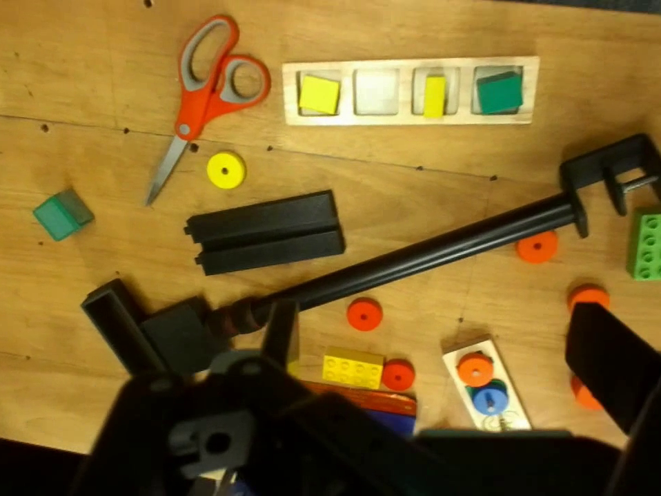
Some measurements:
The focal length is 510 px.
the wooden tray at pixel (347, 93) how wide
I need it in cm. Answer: roughly 5.5 cm
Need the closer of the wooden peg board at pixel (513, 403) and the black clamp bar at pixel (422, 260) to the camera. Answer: the black clamp bar
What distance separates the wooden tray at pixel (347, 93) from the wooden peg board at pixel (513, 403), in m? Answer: roughly 0.369 m
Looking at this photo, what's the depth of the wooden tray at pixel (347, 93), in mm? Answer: roughly 447 mm
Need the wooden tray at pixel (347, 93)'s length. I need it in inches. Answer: roughly 8.6 in
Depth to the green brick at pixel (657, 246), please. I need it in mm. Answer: roughly 440 mm
